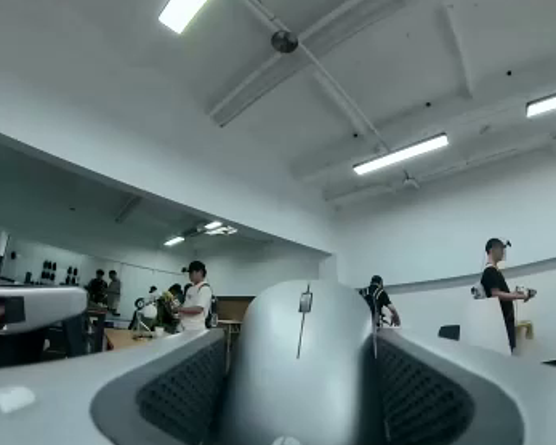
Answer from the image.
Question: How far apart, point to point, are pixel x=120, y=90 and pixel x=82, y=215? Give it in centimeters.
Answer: About 463.0 cm, straight-line.

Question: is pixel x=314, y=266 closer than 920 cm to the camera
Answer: yep

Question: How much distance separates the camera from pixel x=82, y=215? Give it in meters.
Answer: Pixel x=82, y=215 sits about 5.313 m away.

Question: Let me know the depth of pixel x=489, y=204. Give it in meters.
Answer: Maybe 2.966 m.

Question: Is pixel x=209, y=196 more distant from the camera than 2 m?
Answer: yep

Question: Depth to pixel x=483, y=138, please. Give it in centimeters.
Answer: That's 283.6 cm.

